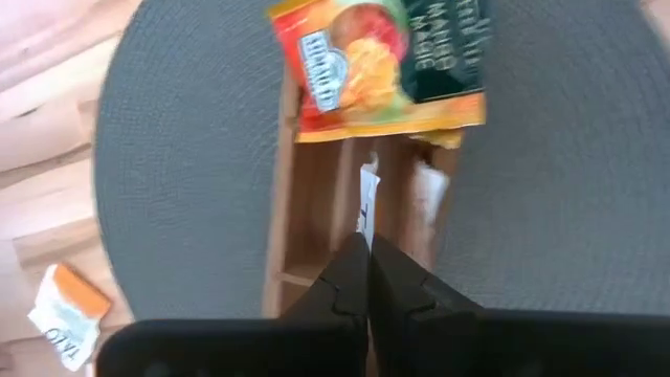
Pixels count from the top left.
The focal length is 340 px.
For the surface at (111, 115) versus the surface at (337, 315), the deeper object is the surface at (111, 115).
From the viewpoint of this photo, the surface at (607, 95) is 16.2 centimeters away.
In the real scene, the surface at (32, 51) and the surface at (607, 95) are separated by 37.1 centimeters, point to point.
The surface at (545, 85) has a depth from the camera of 16.8 centimeters.
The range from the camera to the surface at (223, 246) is 23.7 centimeters.
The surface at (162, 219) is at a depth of 24.7 centimeters.
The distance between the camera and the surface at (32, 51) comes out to 25.1 centimeters.
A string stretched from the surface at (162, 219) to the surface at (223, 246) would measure 5.2 centimeters.
